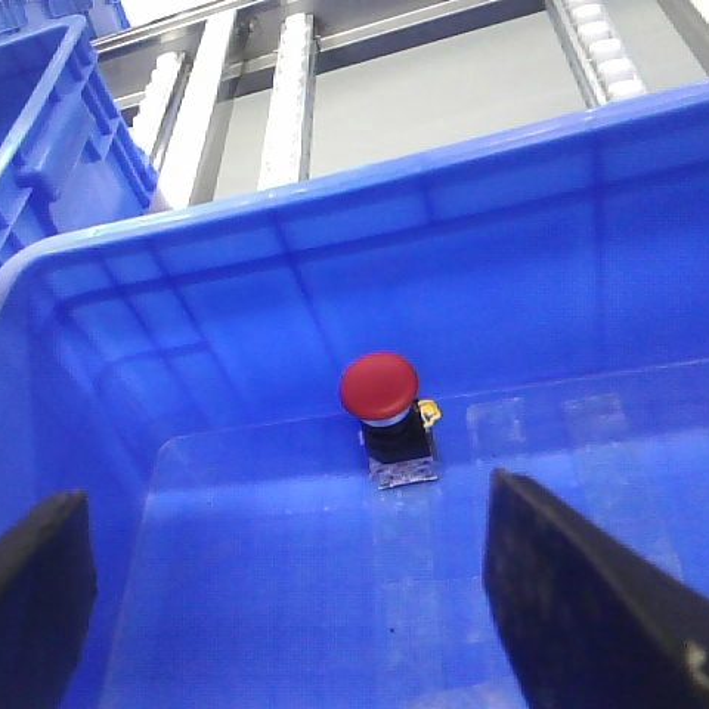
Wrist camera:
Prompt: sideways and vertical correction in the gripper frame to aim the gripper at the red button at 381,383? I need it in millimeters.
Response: right by 47mm, then down by 72mm

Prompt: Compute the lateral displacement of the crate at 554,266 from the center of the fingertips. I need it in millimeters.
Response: right by 129mm

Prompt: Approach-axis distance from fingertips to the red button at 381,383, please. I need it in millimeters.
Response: 221mm

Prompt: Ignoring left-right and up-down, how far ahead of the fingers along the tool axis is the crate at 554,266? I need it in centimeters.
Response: 24.1cm

